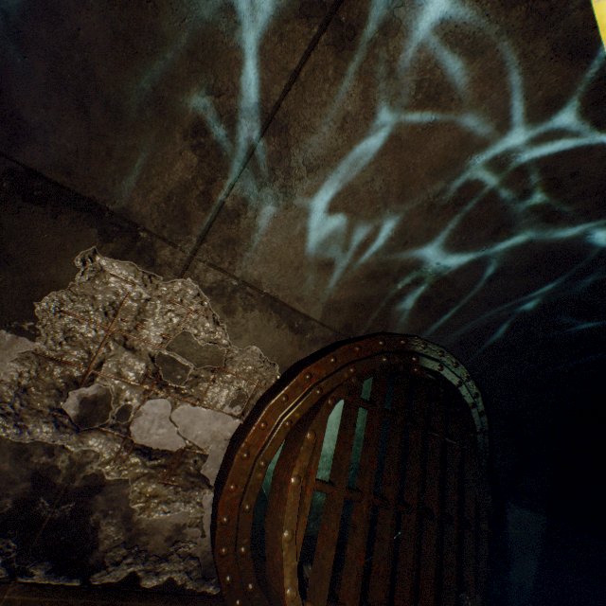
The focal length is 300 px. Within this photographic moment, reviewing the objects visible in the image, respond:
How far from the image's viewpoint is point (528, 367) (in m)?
3.44

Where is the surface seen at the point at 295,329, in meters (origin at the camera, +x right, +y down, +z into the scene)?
(-0.06, 0.23, 2.60)

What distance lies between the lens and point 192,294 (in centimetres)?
226

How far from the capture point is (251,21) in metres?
1.53

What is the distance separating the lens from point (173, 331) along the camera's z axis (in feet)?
7.41

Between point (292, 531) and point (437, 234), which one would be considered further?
point (437, 234)

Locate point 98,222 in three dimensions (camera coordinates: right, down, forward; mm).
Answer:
(-1320, -524, 1960)

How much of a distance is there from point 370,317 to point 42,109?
104 inches

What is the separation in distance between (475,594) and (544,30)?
4231 millimetres

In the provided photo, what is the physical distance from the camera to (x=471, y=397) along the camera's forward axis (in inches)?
128

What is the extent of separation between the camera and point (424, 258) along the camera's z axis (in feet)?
8.16

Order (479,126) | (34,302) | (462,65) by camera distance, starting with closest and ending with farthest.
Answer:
(462,65), (479,126), (34,302)

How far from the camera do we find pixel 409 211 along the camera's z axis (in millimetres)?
2221

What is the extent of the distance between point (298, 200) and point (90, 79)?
133 centimetres

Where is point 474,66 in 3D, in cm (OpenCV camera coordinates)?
(87, -120, 154)

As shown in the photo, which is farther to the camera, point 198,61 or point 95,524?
point 95,524

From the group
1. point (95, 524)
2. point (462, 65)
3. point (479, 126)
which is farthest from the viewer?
point (95, 524)

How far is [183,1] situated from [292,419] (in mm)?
2637

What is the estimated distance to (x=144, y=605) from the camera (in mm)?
2307

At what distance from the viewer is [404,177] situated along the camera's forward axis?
2047 millimetres

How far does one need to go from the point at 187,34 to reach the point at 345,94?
876 millimetres

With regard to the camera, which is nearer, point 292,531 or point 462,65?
point 462,65

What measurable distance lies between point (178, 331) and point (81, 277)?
27.7 inches
